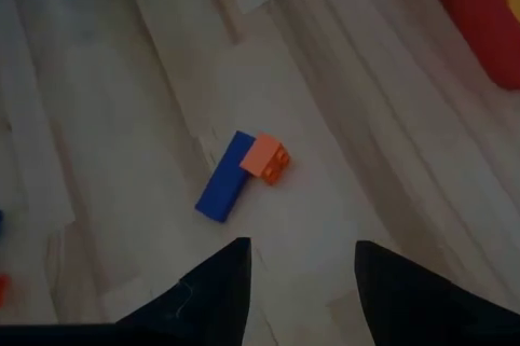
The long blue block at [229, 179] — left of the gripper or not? Yes.
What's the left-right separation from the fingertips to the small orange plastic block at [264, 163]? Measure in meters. 0.017 metres to the left.
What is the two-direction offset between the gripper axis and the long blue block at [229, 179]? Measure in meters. 0.047 metres to the left, 0.034 metres down.
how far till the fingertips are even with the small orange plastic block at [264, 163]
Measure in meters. 0.158 metres.
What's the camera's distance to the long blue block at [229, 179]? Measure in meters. 0.285 metres.
